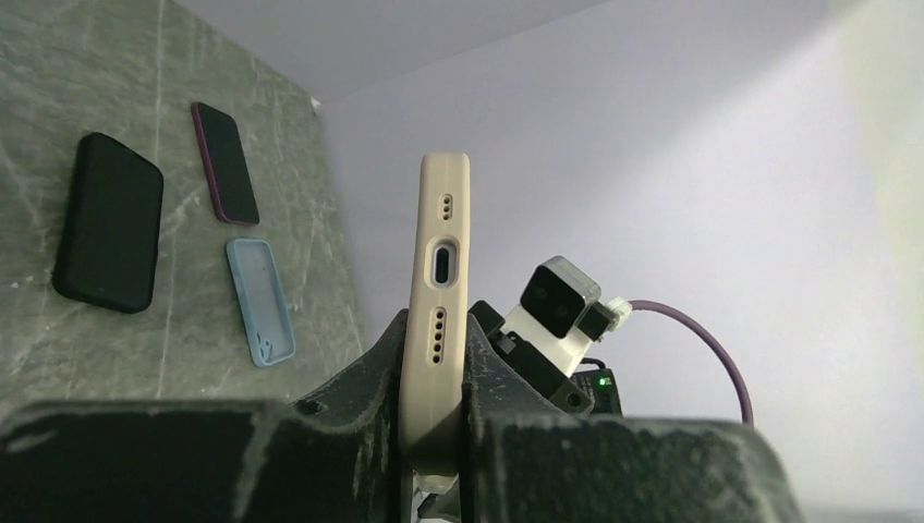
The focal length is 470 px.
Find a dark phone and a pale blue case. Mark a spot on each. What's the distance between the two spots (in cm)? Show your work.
Dark phone: at (107, 247), depth ~ 38.4 cm
Pale blue case: at (260, 299), depth ~ 57.2 cm
Difference in the image plane ~ 7.4 cm
Depth difference = 57.2 - 38.4 = 18.8 cm
Total distance = sqrt(difference in the image plane**2 + depth difference**2) = sqrt(7.4**2 + 18.8**2) = 20.2 cm
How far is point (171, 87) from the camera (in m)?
0.519
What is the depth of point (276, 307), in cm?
59.6
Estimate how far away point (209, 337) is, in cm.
47.9
